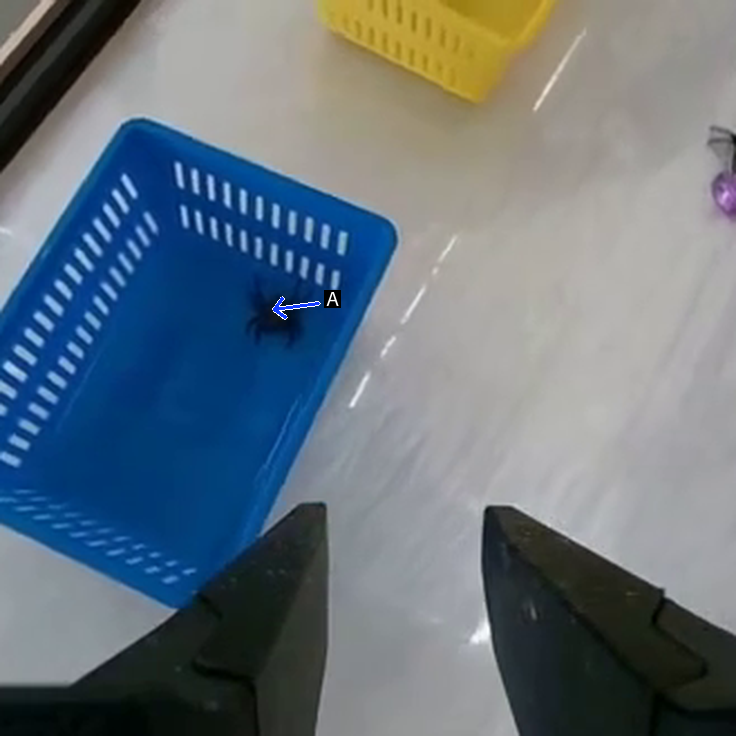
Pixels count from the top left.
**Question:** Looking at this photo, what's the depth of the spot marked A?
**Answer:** 308 millimeters

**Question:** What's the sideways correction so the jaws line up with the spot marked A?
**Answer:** 40 millimeters to the left

